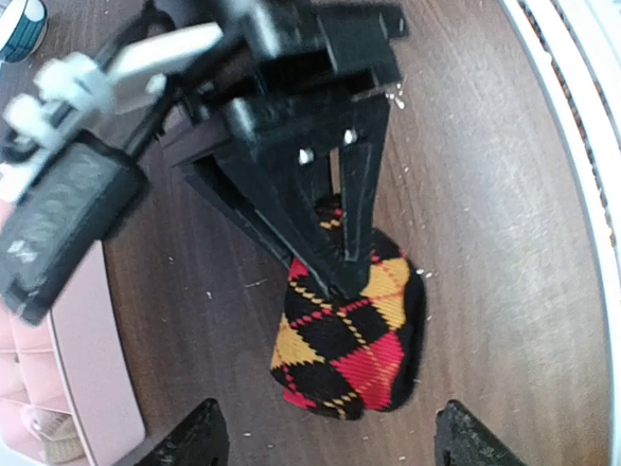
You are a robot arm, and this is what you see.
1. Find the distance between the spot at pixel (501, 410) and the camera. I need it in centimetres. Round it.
21
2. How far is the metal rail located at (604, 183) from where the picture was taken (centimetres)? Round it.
19
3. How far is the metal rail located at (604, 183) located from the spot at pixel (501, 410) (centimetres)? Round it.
18
